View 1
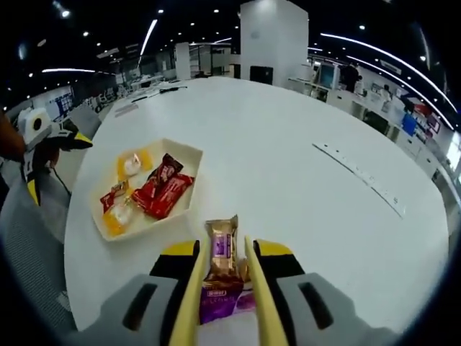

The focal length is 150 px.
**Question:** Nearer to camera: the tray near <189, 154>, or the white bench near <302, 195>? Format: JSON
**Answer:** {"value": "white bench"}

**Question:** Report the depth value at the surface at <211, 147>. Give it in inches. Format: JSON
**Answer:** {"value_in": 12.4}

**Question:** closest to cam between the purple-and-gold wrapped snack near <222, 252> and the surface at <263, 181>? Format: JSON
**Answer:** {"value": "purple-and-gold wrapped snack near <222, 252>"}

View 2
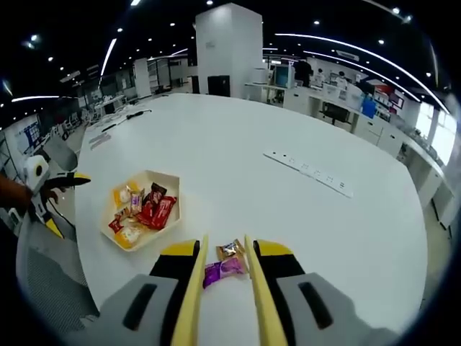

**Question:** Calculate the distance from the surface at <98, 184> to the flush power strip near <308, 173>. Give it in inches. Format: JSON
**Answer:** {"value_in": 25.3}

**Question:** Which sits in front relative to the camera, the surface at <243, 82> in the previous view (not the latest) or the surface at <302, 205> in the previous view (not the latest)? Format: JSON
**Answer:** {"value": "surface at <302, 205> in the previous view (not the latest)"}

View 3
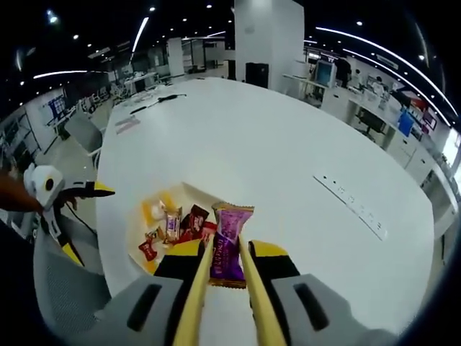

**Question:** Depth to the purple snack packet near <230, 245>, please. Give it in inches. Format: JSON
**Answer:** {"value_in": 4.3}

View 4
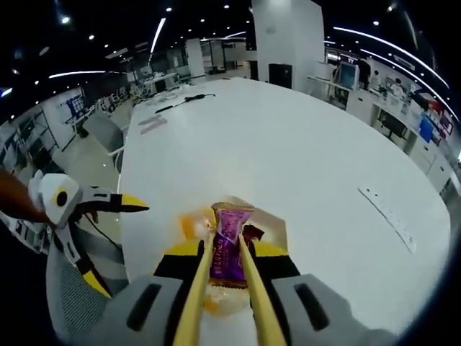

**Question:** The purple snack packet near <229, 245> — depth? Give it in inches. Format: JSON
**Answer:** {"value_in": 4.4}

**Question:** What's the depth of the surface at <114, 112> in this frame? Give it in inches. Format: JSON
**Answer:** {"value_in": 166.7}

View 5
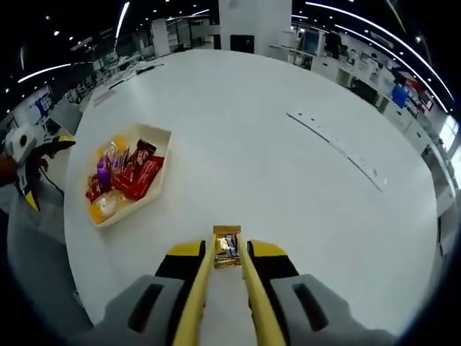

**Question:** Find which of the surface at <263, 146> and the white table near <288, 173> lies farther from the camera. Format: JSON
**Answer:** {"value": "surface at <263, 146>"}

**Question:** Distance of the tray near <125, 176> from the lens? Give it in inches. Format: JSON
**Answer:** {"value_in": 7.9}

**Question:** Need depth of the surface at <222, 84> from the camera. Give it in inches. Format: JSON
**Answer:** {"value_in": 17.4}

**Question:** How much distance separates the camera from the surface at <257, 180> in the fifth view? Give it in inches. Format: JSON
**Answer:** {"value_in": 8.7}

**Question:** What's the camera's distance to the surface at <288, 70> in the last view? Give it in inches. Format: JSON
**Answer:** {"value_in": 23.2}

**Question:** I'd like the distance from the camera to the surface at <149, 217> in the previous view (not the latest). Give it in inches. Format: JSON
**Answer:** {"value_in": 12.1}

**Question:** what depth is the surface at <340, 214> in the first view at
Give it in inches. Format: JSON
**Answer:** {"value_in": 7.0}

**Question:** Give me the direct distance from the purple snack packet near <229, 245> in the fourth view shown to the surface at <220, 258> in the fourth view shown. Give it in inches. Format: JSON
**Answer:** {"value_in": 0.6}

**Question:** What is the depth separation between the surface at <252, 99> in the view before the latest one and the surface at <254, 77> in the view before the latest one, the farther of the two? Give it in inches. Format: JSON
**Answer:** {"value_in": 84.2}

